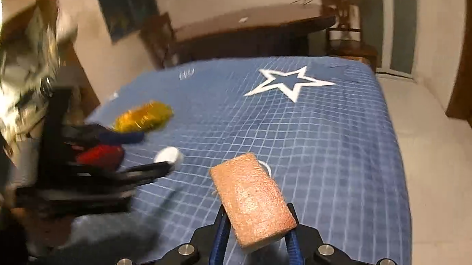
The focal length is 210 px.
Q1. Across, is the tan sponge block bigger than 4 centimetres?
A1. Nope.

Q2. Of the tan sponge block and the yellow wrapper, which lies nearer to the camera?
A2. tan sponge block

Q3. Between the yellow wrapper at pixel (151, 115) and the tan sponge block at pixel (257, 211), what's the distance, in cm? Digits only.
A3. 28.6

